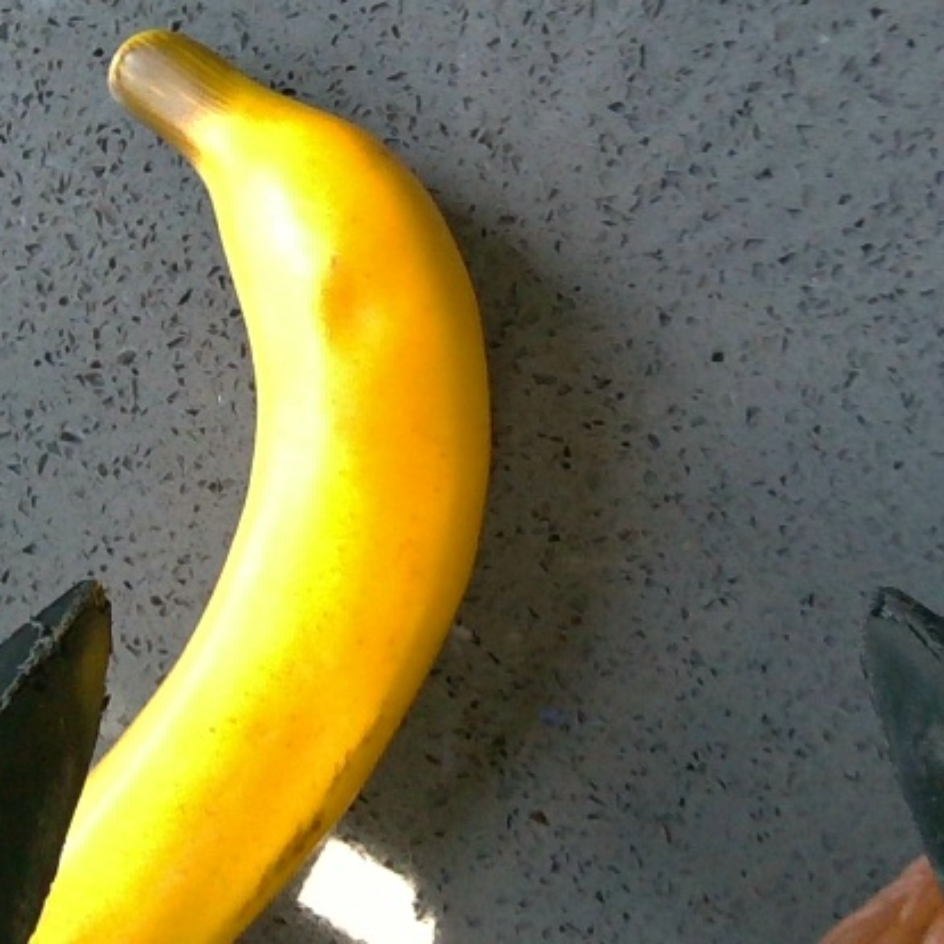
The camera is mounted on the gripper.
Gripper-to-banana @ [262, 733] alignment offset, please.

Left 3.1 cm and down 4.3 cm

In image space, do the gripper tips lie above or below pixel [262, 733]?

Above

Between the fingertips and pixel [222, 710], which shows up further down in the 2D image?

Pixel [222, 710]

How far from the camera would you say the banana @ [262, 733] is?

Approx. 13.9 cm

